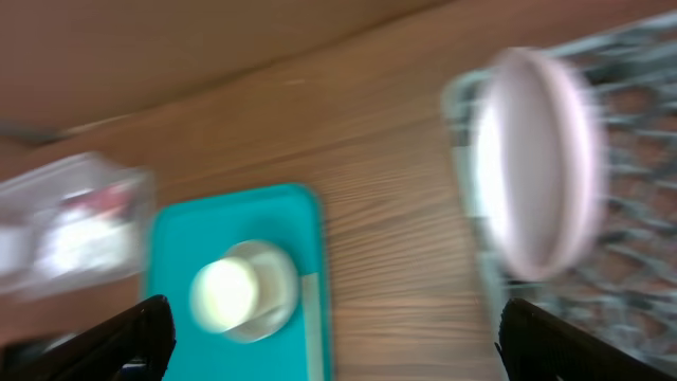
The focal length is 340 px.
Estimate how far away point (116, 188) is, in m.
0.596
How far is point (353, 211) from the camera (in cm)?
44.7
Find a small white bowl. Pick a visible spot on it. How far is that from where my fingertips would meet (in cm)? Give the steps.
Where the fingertips would meet: pixel (334, 315), depth ≈ 9.5 cm
Small white bowl: pixel (520, 162), depth ≈ 27.1 cm
Forward = object depth - fingertip depth = 27.1 - 9.5 = 17.6 cm
Right of the fingertips ≈ 14.7 cm
Down from the fingertips ≈ -5.6 cm
Distance = √(forward² + right² + down²) = √(17.6² + 14.7² + (-5.6)²) = 23.6 cm
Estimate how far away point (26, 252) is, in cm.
65.9
